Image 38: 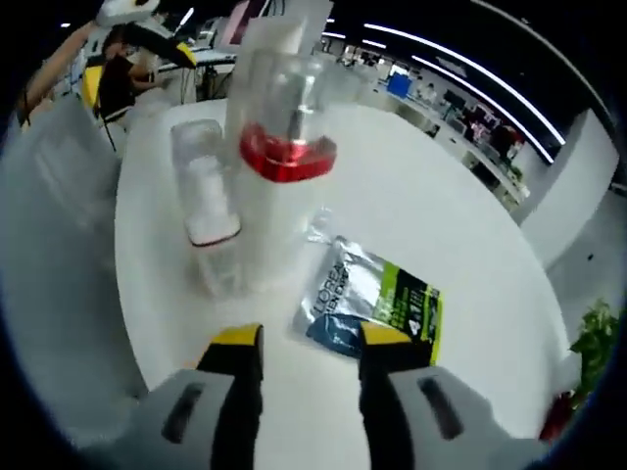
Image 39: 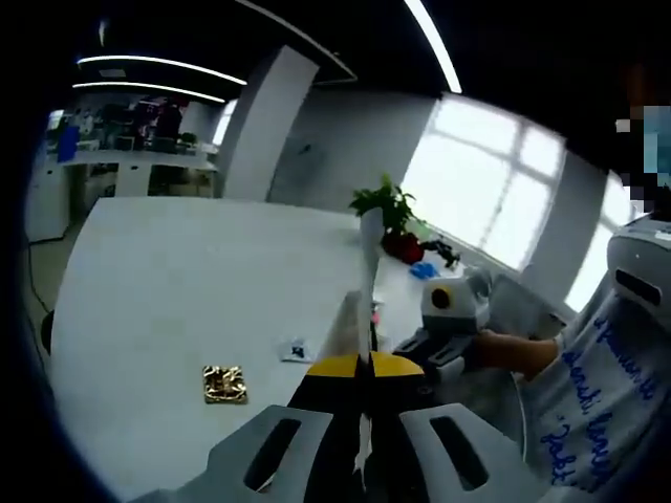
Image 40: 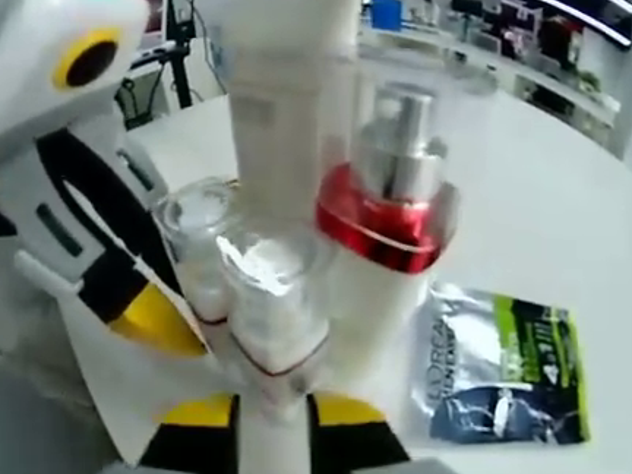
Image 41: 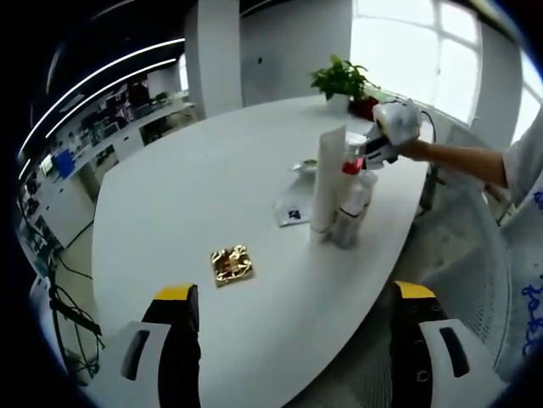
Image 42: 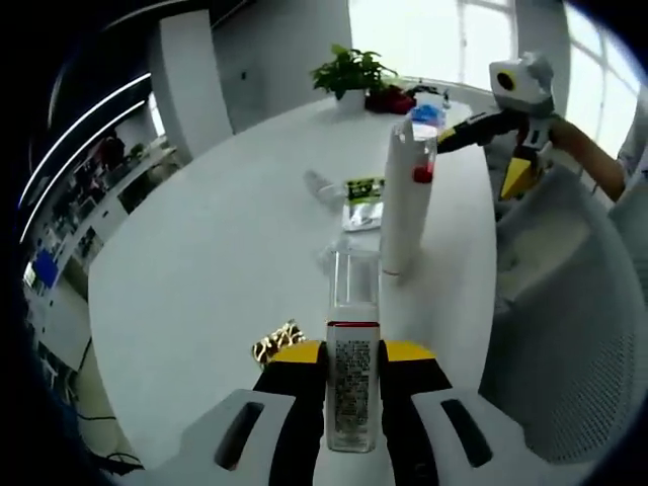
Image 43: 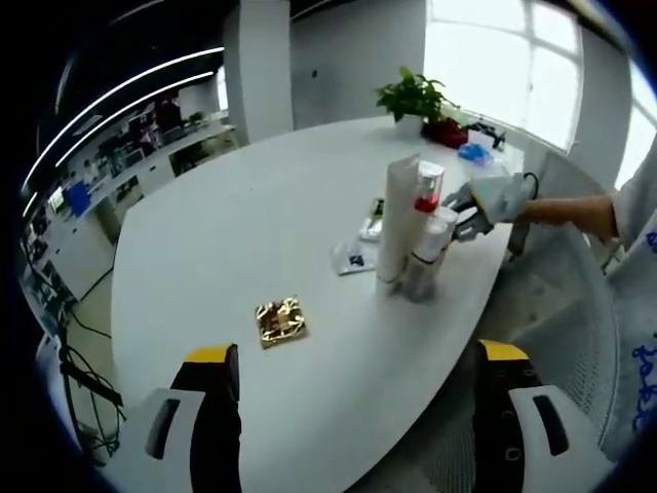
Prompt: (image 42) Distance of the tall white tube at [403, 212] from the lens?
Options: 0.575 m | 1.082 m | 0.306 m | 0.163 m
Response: 0.163 m

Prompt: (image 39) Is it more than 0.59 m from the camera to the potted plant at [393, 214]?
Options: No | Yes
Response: Yes

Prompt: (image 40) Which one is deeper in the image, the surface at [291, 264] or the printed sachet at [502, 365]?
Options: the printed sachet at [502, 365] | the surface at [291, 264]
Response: the printed sachet at [502, 365]

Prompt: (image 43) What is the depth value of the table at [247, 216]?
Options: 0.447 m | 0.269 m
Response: 0.447 m

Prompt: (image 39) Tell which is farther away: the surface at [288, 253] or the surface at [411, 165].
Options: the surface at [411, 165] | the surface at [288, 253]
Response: the surface at [411, 165]

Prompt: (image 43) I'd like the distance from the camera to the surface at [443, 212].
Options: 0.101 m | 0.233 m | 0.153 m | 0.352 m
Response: 0.233 m

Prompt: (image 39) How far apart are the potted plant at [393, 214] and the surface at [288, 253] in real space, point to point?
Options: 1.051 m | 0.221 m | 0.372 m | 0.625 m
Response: 0.625 m

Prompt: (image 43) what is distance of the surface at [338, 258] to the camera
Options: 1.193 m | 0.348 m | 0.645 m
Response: 0.348 m

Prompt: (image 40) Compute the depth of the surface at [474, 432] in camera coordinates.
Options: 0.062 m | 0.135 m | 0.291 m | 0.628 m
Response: 0.135 m

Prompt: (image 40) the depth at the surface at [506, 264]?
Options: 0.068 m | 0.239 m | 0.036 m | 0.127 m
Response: 0.239 m

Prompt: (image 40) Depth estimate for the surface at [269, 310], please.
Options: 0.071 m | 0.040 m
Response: 0.071 m

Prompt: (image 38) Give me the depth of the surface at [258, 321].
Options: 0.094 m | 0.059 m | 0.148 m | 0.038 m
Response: 0.148 m

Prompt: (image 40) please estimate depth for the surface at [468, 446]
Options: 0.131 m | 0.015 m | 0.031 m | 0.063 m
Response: 0.131 m

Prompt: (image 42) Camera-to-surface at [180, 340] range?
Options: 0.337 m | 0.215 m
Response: 0.215 m

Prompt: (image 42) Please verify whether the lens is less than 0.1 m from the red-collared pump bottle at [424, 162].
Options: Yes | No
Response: No

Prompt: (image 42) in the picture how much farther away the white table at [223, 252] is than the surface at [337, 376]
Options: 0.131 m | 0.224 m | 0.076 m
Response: 0.224 m

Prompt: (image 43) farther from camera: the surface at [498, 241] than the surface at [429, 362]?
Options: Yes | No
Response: Yes

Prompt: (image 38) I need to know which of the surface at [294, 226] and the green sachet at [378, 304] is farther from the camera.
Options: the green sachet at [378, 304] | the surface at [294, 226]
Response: the green sachet at [378, 304]

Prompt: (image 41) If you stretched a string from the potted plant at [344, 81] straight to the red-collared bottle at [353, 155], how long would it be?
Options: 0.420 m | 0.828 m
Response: 0.828 m

